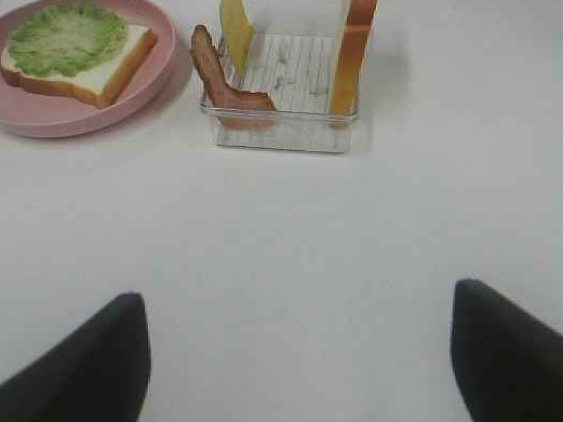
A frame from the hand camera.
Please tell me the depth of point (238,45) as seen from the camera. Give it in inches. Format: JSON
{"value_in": 20.8}
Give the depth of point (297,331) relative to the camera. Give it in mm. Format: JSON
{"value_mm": 374}
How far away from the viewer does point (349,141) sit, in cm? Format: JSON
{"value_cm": 46.3}
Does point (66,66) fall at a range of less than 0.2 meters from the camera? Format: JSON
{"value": false}
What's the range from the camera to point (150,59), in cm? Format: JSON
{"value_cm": 54.7}
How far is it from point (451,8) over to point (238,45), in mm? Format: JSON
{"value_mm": 253}
